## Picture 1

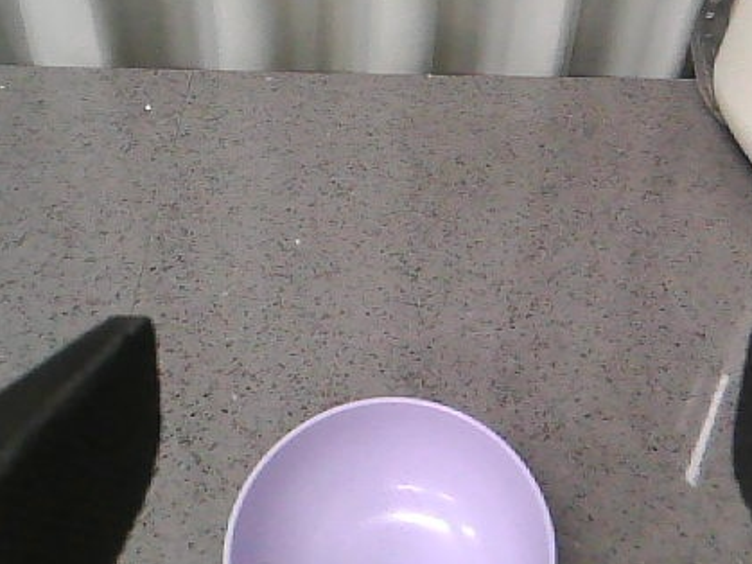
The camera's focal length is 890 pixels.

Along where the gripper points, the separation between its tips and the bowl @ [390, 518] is 23 cm.
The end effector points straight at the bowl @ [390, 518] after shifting 3 cm to the left and 23 cm down.
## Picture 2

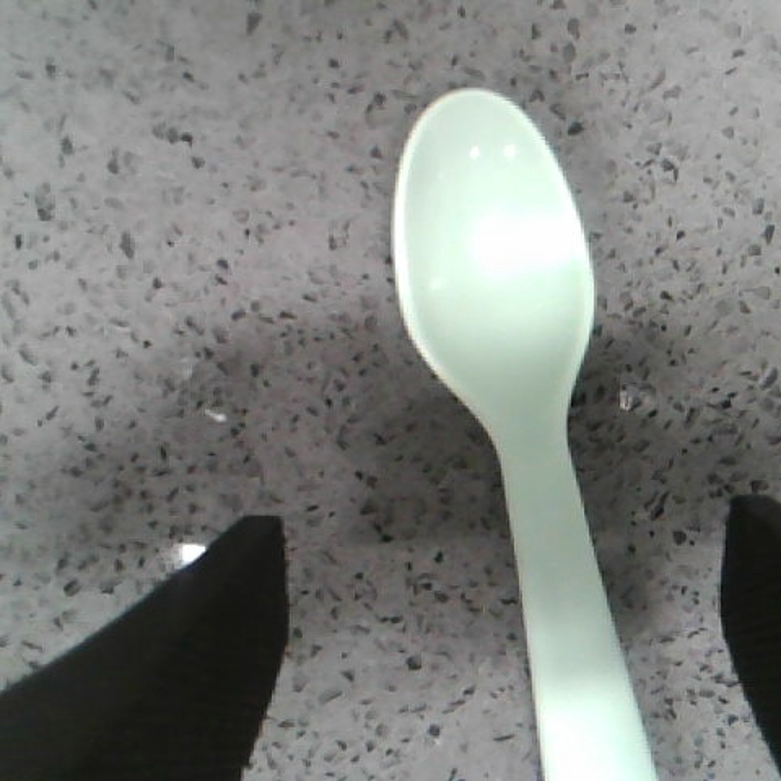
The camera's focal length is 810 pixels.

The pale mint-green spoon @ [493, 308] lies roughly 4 cm from the fingertips.
